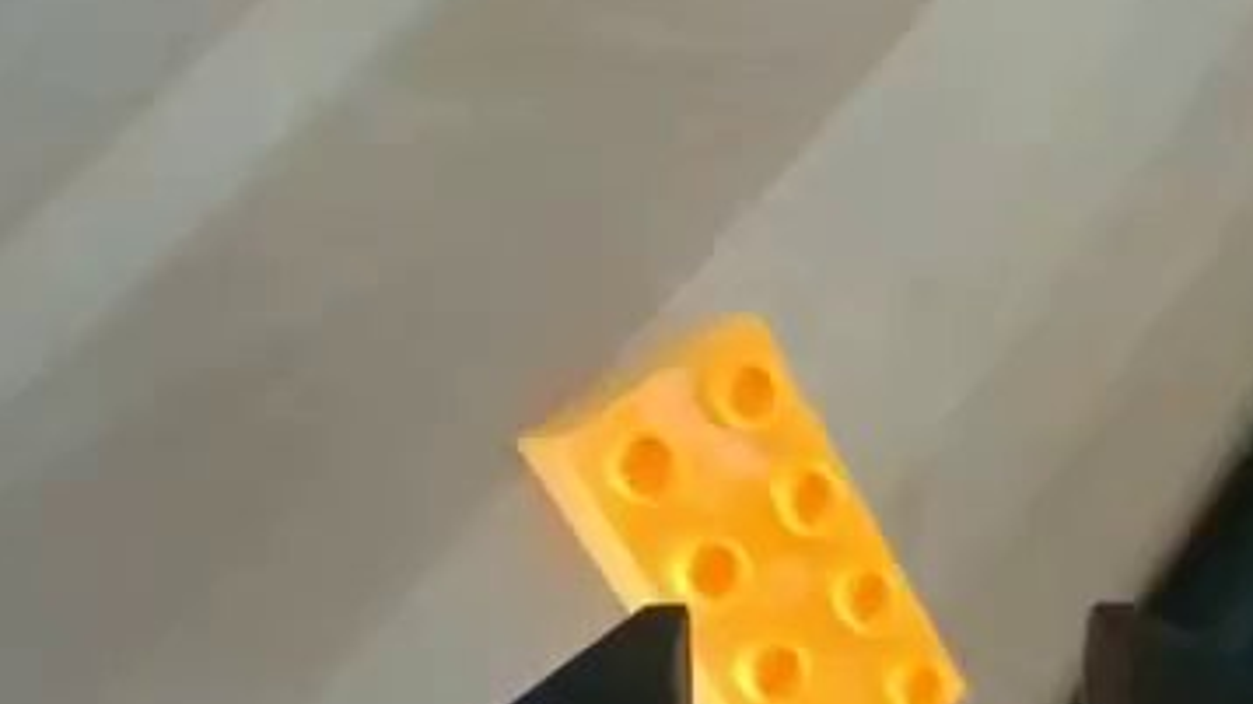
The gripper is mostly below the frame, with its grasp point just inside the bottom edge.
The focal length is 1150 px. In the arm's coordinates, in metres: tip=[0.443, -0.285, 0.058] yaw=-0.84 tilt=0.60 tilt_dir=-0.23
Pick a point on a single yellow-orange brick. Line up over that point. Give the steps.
Single yellow-orange brick: at (743, 565)
Where the gripper would land: (622, 608)
Offset right in the image: about 0.009 m
Offset up in the image: about 0.008 m
Image right, in the arm's axes = (cos(yaw), sin(yaw)) = (cos(-0.84), sin(-0.84)) = (0.667, -0.745)
Image up, in the arm's axes = (-sin(yaw), cos(yaw)) = (0.745, 0.667)
Move = offset right * image right + offset up * image up = 0.009 * (0.667, -0.745) + 0.008 * (0.745, 0.667) = (0.012, -0.001) m
New position = tip + move = (0.443, -0.285) + (0.012, -0.001) = (0.455, -0.286) m
Length of the move = sqrt(0.012^2 + (-0.001)^2) = 0.012 m
Lined up before the move (within 0.02 m)? 0.012 < 0.02, so yes
